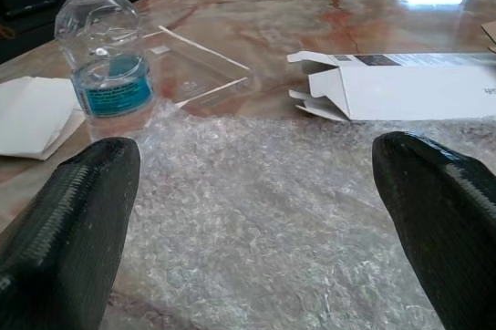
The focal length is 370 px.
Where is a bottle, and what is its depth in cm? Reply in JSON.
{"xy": [97, 33], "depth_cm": 22.1}
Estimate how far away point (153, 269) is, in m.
0.171
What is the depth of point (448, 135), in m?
0.240
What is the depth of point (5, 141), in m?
0.280
